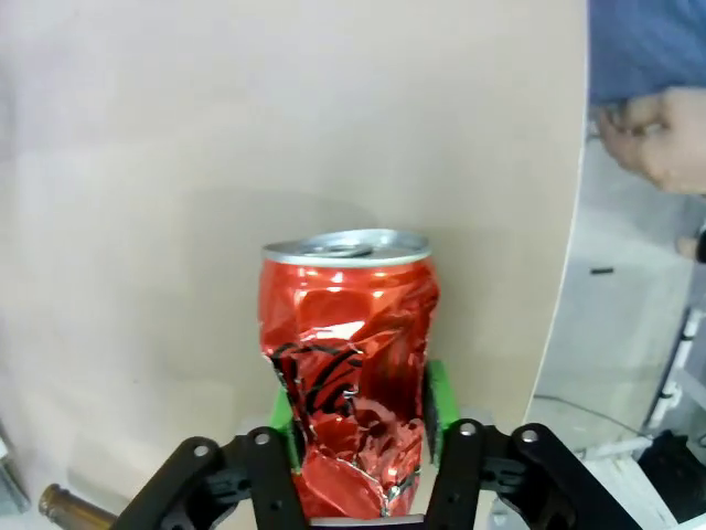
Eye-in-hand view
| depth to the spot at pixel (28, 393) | 17.2 centimetres |
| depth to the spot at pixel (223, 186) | 14.0 centimetres |
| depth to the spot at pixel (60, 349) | 16.2 centimetres |
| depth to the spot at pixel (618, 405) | 118.6 centimetres |
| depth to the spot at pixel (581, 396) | 117.0 centimetres |
